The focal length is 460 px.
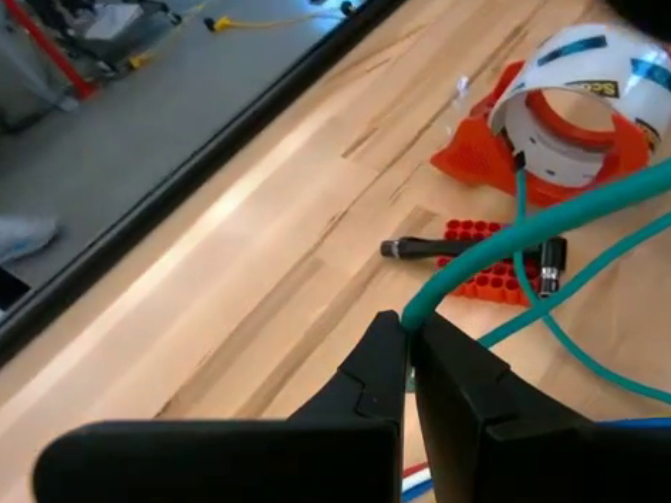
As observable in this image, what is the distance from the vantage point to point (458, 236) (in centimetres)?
26.8

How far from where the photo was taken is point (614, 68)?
0.670 feet

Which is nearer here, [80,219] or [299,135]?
[299,135]

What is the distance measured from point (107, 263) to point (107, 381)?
10.5 cm

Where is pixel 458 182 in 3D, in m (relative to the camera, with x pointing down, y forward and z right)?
(-0.047, 0.312, 0.085)

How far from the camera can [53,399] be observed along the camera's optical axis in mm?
312

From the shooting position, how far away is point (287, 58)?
2224 millimetres

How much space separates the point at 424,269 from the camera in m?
0.279

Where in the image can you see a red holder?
(570, 118)

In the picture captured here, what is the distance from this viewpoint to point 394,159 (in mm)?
346

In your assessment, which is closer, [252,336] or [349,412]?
[349,412]

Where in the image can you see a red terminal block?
(502,287)

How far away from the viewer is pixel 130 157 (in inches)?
83.05

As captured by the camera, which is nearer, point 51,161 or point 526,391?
point 526,391

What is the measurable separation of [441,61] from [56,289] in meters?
0.365

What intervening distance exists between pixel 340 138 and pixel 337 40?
13.5cm

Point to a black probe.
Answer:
[469,247]

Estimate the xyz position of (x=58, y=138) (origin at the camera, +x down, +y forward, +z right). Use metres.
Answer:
(-0.587, 2.461, -1.434)

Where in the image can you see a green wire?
(583, 198)

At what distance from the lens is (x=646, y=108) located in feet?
0.655

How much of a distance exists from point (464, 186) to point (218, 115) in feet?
6.439
